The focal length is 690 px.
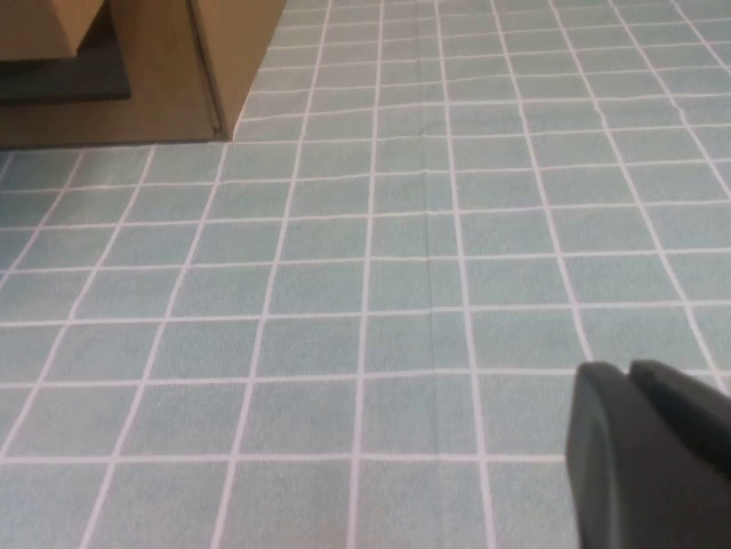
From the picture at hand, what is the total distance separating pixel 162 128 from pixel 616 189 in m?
0.28

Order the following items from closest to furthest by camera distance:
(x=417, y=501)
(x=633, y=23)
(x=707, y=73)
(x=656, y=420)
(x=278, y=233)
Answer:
(x=656, y=420) → (x=417, y=501) → (x=278, y=233) → (x=707, y=73) → (x=633, y=23)

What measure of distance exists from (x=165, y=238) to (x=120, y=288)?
0.140 feet

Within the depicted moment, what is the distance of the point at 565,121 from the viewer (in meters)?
0.44

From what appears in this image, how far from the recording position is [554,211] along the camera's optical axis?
0.37 metres

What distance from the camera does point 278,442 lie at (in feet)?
0.89

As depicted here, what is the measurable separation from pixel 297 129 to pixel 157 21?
0.11 metres

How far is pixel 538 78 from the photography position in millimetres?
489

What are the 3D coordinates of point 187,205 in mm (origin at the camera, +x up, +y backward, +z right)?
(45, -402, -98)

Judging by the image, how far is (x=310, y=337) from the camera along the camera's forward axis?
0.31 metres

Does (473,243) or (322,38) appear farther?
(322,38)

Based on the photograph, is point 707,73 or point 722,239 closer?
point 722,239

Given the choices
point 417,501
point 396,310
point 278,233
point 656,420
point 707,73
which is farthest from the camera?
point 707,73

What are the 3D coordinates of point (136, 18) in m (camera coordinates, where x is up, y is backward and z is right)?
(0.151, -0.399, -0.126)

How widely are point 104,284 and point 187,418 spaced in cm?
10.7

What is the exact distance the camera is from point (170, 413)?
0.936 ft

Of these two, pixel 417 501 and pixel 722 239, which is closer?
pixel 417 501

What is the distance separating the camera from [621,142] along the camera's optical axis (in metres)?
0.41

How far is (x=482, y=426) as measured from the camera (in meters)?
0.27

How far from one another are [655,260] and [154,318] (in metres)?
0.24

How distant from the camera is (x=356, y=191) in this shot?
0.40 metres

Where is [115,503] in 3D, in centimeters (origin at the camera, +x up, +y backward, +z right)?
(-8.1, -25.5, -8.8)

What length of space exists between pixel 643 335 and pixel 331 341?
13.4 cm
